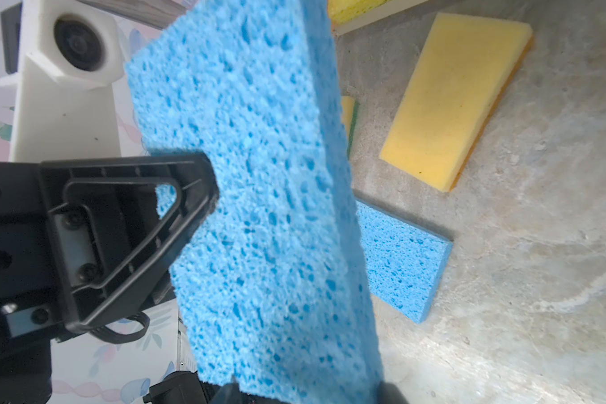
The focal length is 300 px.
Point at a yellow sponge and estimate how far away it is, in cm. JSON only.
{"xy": [475, 48], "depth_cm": 22.3}
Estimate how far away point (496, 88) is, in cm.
21.7
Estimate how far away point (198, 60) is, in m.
0.09
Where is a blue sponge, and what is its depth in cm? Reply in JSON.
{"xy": [406, 252], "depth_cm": 27.4}
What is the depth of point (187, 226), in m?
0.11
